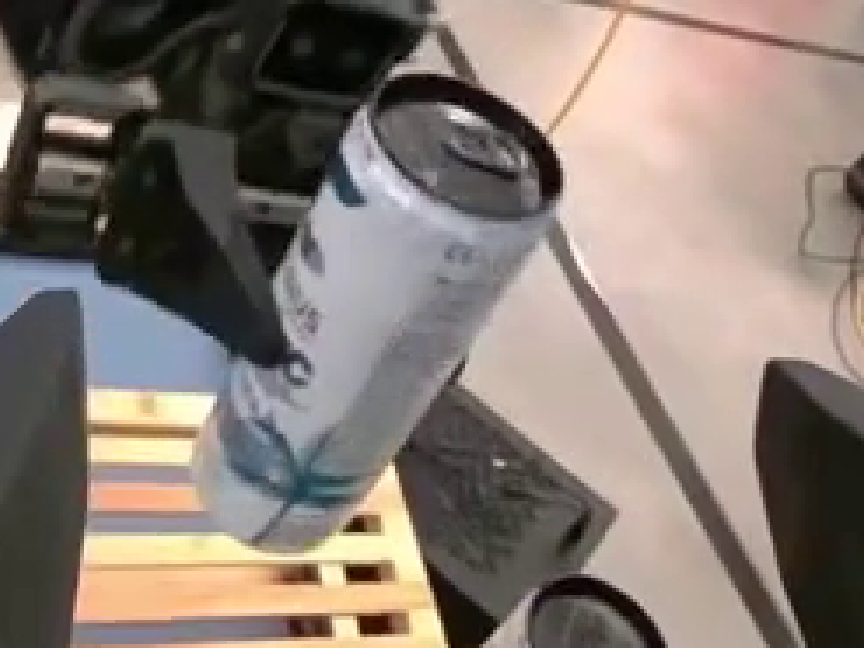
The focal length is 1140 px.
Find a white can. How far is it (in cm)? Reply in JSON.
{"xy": [379, 295], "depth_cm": 29.5}
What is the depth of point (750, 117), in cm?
374.9
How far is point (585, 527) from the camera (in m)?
1.244
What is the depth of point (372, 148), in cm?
28.4
